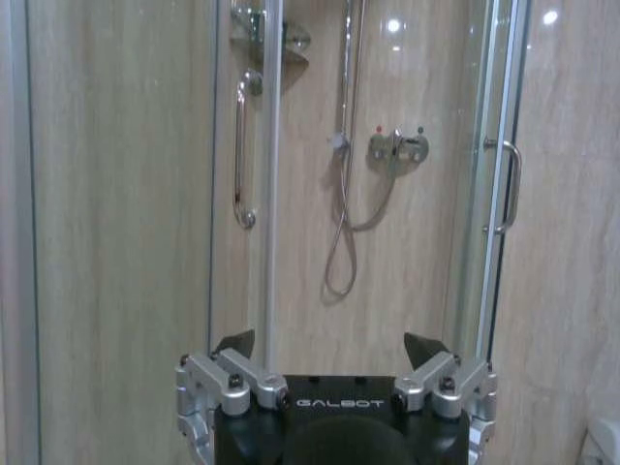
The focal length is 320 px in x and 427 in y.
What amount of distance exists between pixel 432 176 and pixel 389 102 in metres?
0.25

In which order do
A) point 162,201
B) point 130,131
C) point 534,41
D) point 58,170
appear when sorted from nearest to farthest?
point 58,170 → point 130,131 → point 162,201 → point 534,41

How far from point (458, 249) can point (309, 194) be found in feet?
1.85

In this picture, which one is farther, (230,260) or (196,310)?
(230,260)

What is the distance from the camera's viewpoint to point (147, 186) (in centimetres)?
78.3

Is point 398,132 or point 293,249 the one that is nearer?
point 398,132

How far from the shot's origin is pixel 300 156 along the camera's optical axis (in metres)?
1.25

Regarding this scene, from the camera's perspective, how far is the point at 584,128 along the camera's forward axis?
3.316 feet

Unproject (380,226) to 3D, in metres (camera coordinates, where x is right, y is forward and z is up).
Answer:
(0.241, 1.192, 0.023)

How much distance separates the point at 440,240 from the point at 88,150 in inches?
41.04

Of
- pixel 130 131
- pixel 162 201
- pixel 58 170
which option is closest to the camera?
pixel 58 170

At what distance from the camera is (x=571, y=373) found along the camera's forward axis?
106.6 centimetres

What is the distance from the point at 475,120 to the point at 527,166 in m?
0.20

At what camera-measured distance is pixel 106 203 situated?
2.192ft

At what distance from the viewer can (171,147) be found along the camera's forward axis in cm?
85.7

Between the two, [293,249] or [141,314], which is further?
[293,249]

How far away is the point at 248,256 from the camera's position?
131.4cm

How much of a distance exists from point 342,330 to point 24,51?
106.2cm

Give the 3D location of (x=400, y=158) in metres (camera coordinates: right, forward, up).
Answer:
(0.308, 1.159, 0.207)

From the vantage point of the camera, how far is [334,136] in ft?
3.65

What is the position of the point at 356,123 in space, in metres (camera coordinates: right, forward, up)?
(0.154, 1.191, 0.311)

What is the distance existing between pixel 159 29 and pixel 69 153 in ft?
1.11

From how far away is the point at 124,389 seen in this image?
2.467 feet
